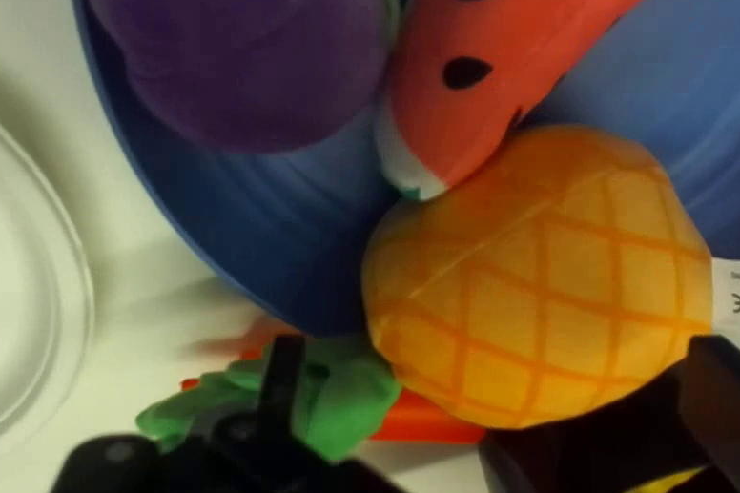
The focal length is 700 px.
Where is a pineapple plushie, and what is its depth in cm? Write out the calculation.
Position in the image: (537, 284)
Endpoints: (394, 370), (678, 200)
Size in the image = sqrt((678 - 394)^2 + (370 - 200)^2) = 331 px
Actual size ≈ 9.4 cm
Depth = focal length * actual size / size in the image = 700 * 9.4 / 331 = 19.9 cm
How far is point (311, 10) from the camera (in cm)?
16.0
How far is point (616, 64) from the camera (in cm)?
23.4
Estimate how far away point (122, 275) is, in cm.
25.5
